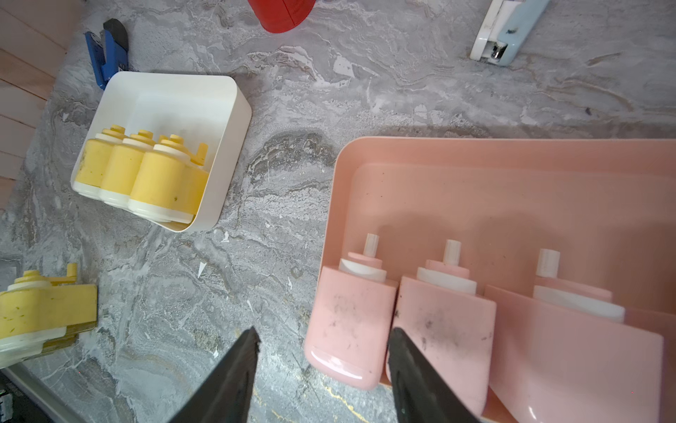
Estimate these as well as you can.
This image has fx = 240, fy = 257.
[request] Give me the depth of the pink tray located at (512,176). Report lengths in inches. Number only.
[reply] 8.2
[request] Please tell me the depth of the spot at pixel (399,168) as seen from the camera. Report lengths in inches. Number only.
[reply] 9.5
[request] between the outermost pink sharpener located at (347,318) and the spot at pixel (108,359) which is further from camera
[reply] spot at pixel (108,359)
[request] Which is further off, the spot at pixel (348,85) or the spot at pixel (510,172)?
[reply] spot at pixel (348,85)
